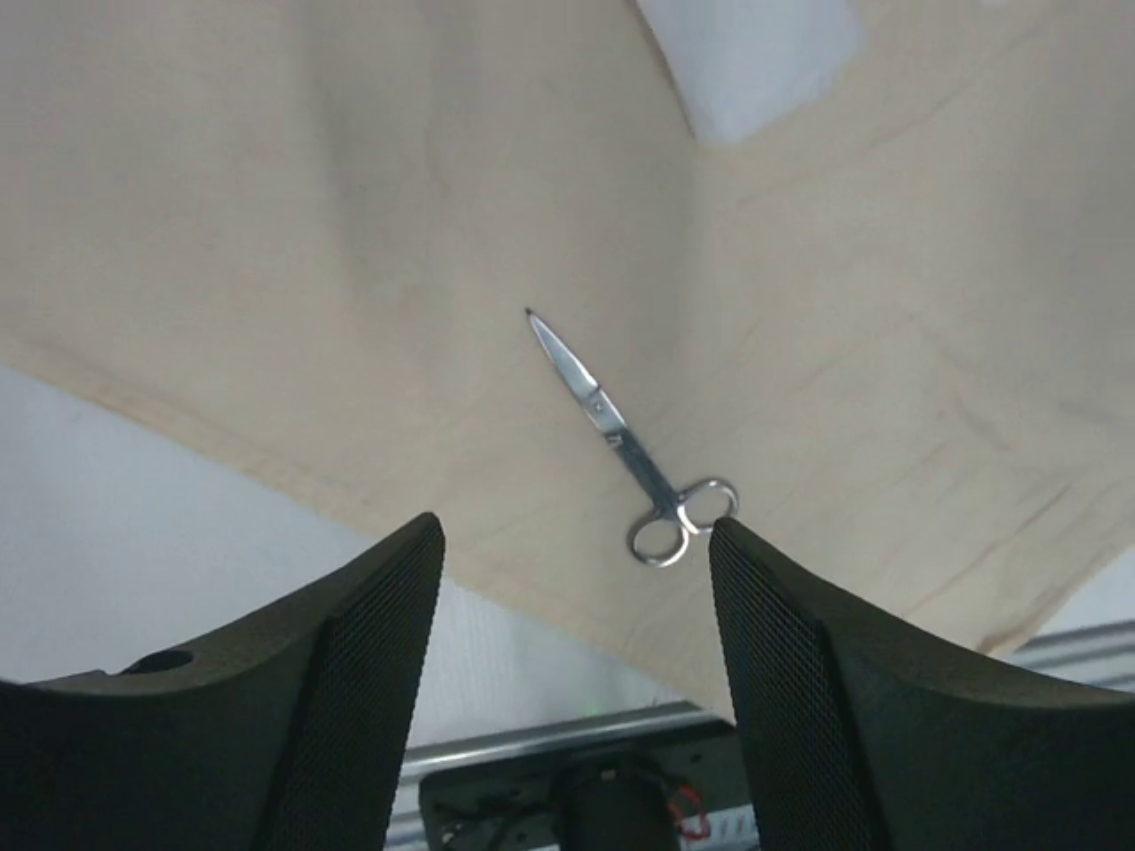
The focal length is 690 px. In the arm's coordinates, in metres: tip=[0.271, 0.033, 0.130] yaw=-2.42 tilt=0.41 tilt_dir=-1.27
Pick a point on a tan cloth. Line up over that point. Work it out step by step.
Tan cloth: pixel (289, 220)
Going straight down, the gripper lands at: (519, 335)
Error right in the picture ~ -0.072 m
Error up in the picture ~ 0.044 m
Picture right, in the arm's axes = (cos(yaw), sin(yaw)) = (cos(-2.42), sin(-2.42)) = (-0.751, -0.661)
Picture up, in the arm's axes = (-sin(yaw), cos(yaw)) = (0.661, -0.751)
Move = error right * picture right + error up * picture up = -0.072 * (-0.751, -0.661) + 0.044 * (0.661, -0.751) = (0.083, 0.015) m
New position = tip + move = (0.271, 0.033) + (0.083, 0.015) = (0.354, 0.048) m
Distance to move = sqrt(0.083**2 + 0.015**2) = 0.084 m
Lined up already (within 0.02 m)? 0.084 >= 0.02, so no
